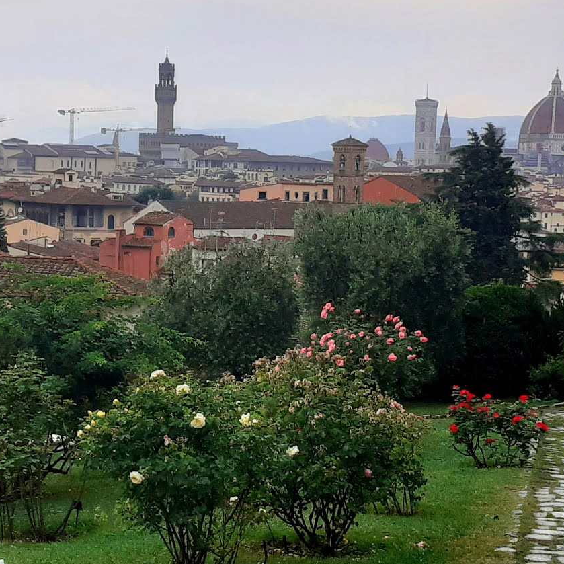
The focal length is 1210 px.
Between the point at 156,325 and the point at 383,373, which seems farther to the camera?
the point at 156,325

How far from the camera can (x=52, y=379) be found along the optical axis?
13.4 m

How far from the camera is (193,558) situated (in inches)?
300

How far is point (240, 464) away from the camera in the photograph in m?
7.44

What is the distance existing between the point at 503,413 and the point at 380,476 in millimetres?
6826

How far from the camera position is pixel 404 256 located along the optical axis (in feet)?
93.6

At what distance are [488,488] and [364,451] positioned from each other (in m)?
4.82

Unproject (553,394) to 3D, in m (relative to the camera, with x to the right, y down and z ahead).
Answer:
(5.54, 2.29, 25.03)

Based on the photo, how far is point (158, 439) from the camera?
7.34 m

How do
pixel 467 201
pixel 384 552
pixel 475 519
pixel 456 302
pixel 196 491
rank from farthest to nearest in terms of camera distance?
1. pixel 467 201
2. pixel 456 302
3. pixel 475 519
4. pixel 384 552
5. pixel 196 491

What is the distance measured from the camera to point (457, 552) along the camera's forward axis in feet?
29.8

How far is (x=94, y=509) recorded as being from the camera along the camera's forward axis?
14.2 m

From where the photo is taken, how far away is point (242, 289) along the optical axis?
2970 cm

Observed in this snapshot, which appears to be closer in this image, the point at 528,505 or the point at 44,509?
the point at 528,505

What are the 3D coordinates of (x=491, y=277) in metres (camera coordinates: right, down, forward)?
(7.81, -0.18, 45.68)

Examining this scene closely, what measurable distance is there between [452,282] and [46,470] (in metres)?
17.4

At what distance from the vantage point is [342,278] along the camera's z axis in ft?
98.1

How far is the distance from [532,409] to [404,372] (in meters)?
3.40

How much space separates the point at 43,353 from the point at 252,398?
27.9ft

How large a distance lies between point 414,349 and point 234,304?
15470 millimetres

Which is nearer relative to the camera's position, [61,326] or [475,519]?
[475,519]

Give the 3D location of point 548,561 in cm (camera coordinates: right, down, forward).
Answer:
(197, 207, 909)

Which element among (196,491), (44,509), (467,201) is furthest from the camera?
(467,201)
